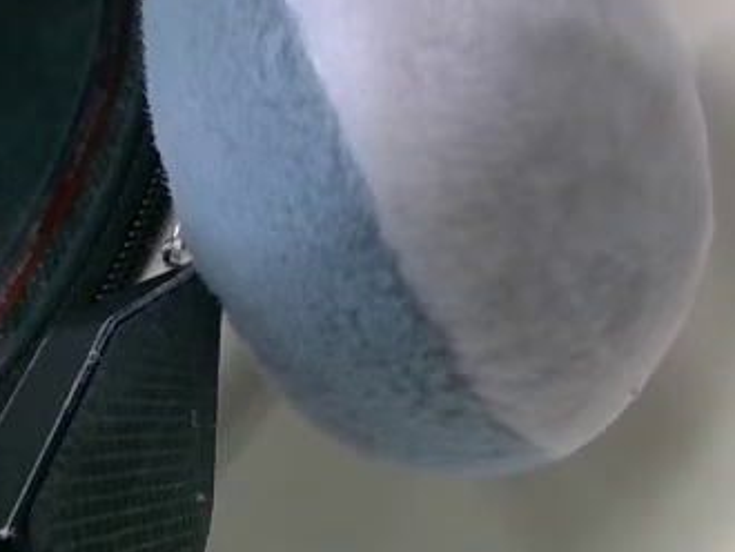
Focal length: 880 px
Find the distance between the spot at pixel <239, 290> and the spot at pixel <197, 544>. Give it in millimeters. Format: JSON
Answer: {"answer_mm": 26}
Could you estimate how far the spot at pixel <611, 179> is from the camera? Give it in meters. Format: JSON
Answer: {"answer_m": 0.075}
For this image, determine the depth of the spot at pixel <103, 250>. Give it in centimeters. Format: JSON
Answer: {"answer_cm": 12.3}
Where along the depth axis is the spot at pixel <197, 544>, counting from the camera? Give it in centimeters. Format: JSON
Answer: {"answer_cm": 8.6}
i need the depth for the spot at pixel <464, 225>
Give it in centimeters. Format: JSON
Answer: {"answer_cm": 7.0}
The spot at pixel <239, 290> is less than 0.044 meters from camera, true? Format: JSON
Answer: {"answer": false}
